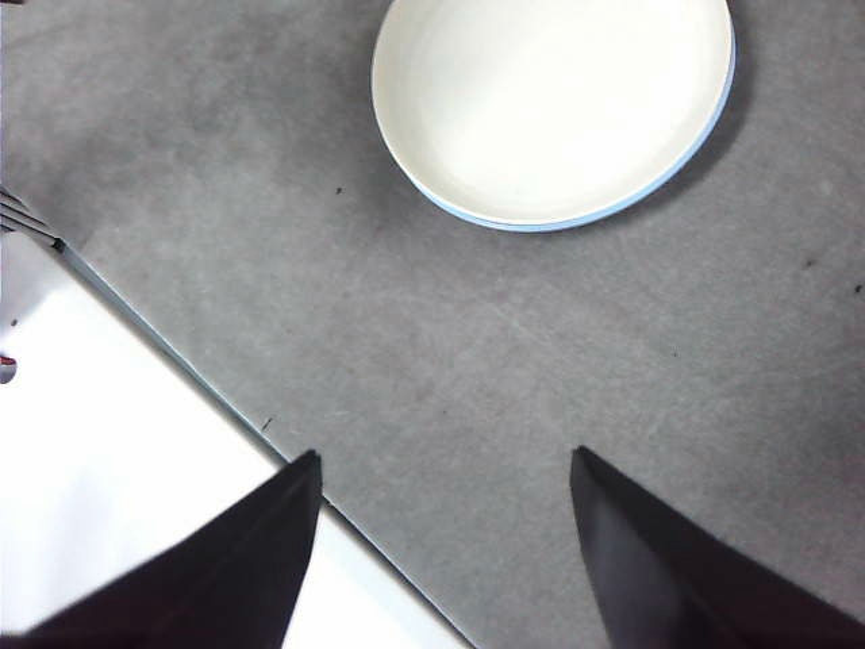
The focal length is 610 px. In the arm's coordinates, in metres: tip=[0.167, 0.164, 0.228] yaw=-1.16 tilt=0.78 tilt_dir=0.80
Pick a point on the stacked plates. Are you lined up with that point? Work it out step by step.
Stacked plates: at (556, 102)
Spot straight below the gripper: (585, 513)
Error right in the image: about 0.000 m
Error up in the image: about 0.235 m
Image right, in the arm's axes = (cos(yaw), sin(yaw)) = (cos(-1.16), sin(-1.16)) = (0.399, -0.917)
Image up, in the arm's axes = (-sin(yaw), cos(yaw)) = (0.917, 0.399)
Move = error right * image right + error up * image up = 0.000 * (0.399, -0.917) + 0.235 * (0.917, 0.399) = (0.215, 0.094) m
Target = tip + move = (0.167, 0.164) + (0.215, 0.094) = (0.382, 0.258) m
Length of the move = sqrt(0.215^2 + 0.094^2) = 0.235 m
Lined up (within 0.02 m)? 0.235 >= 0.02, so no
